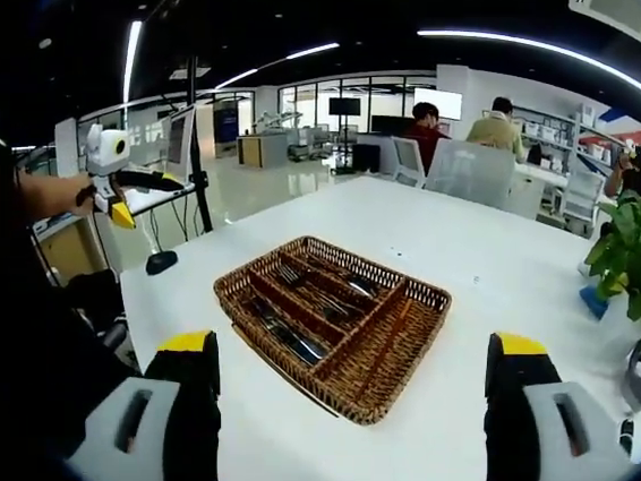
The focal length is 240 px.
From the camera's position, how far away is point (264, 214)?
0.810 m

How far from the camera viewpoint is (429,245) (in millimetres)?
596

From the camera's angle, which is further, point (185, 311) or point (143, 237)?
point (143, 237)

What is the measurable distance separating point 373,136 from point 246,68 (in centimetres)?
369.2

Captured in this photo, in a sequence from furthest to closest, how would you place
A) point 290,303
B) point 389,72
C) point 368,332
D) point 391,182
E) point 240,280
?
point 389,72 > point 391,182 > point 240,280 > point 290,303 > point 368,332

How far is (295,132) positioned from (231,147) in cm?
197.8

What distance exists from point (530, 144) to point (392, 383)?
4976 mm

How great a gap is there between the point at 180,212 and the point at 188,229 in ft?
2.261

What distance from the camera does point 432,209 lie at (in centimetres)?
80.9

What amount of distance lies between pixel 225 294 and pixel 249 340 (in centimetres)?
12.0

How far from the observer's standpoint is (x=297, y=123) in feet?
17.909

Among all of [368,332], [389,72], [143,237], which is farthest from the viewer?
[389,72]

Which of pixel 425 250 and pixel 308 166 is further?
pixel 308 166

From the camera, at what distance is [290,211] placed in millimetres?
828

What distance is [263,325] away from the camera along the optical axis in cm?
38.0

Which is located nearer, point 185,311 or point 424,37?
point 185,311

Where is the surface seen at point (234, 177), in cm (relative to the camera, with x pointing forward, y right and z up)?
(469.9, -183.0, 130.8)

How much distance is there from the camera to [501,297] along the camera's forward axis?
39.2 cm

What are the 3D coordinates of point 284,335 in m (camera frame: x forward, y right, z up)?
(0.361, -0.060, -0.153)

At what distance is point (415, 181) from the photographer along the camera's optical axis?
198.3cm

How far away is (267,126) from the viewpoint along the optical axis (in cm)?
526.6

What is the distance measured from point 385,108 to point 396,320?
579.4 cm

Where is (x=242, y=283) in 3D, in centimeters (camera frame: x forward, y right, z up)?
(46.6, -16.0, -8.8)
